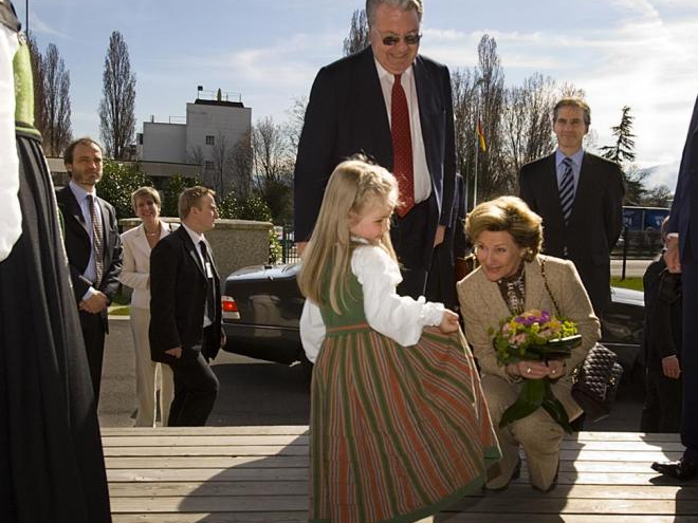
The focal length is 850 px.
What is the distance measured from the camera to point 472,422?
3073mm

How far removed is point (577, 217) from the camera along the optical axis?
585 centimetres

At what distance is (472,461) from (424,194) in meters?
1.43

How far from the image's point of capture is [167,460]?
427 centimetres

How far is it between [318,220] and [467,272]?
9.70ft

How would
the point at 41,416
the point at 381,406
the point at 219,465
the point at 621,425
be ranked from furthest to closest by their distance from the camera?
the point at 621,425
the point at 219,465
the point at 381,406
the point at 41,416

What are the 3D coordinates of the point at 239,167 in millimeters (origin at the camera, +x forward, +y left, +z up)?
(59634, 7554, 6546)

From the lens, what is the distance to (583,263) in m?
5.86

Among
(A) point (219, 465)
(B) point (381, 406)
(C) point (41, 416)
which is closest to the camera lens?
(C) point (41, 416)

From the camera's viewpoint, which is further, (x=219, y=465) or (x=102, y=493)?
(x=219, y=465)

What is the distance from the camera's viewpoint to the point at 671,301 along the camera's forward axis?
5022mm

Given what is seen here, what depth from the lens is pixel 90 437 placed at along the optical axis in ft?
8.04

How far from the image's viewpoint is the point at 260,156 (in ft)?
199

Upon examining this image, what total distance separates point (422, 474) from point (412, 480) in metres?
0.04

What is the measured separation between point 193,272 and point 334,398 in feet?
9.76

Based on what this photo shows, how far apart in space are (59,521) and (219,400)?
6.00m

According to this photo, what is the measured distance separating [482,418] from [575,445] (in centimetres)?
157

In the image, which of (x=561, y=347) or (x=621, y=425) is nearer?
(x=561, y=347)

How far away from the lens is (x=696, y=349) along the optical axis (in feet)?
12.7

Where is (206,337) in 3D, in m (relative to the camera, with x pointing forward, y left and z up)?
(5.94, 0.98, -0.53)

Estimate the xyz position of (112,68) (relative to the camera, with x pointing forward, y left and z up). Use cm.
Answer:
(5664, 1536, 1264)

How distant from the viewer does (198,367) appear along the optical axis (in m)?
5.64

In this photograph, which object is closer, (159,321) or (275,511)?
(275,511)
